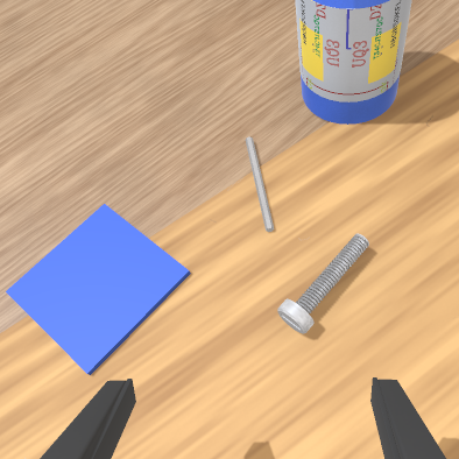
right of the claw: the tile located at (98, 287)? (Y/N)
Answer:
N.
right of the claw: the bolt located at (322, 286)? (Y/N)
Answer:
Y.
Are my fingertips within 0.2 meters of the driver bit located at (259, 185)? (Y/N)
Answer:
Y.
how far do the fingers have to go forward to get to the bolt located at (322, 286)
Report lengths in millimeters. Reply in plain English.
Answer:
In the pointing direction, the distance still to close between the jaws and the bolt located at (322, 286) is 71 millimeters.
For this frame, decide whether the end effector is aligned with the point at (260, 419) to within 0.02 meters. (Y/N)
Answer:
N.
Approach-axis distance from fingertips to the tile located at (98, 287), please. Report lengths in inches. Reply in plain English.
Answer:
Depth-wise, along the approach, the tile located at (98, 287) lies in front of the fingers by 3.4 inches.
